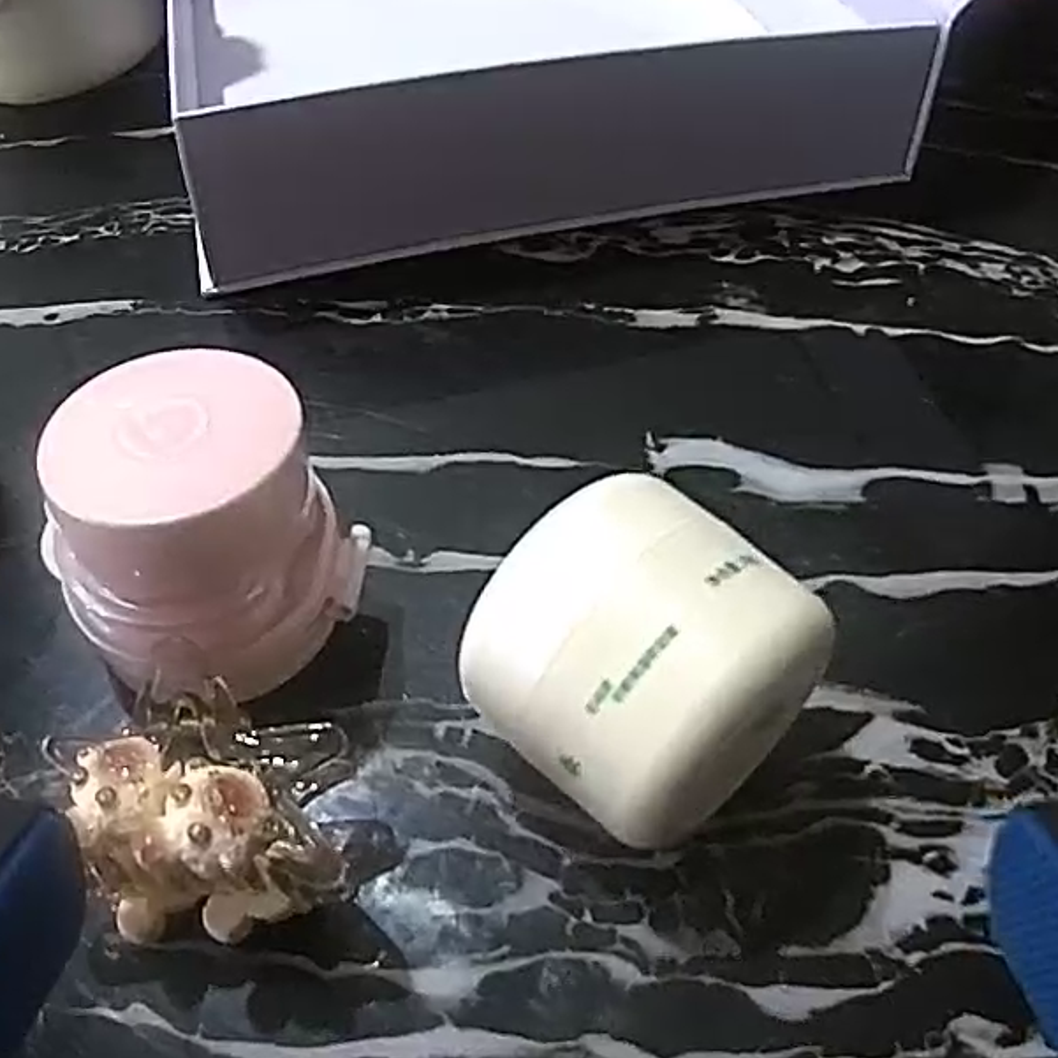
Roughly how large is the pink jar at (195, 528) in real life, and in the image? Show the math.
Physical size ≈ 6.9 cm
Opposite edges: (112, 368), (277, 685)
Size in pixels = sqrt((277 - 112)^2 + (685 - 368)^2) = 357 px
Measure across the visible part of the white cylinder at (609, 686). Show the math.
Physical size ≈ 5.1 cm
Opposite edges: (539, 769), (739, 535)
Size in pixels = sqrt((739 - 539)^2 + (769 - 535)^2) = 308 px
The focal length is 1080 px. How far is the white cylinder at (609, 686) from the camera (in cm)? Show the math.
Depth = focal length * physical size / size in pixels = 1080 * 5.1 / 308 = 17.9 cm
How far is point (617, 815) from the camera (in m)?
0.171
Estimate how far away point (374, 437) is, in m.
0.259
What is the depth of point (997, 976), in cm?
17.6
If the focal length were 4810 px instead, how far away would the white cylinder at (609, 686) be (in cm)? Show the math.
Depth = focal length * physical size / size in pixels = 4810 * 5.1 / 308 = 79.6 cm
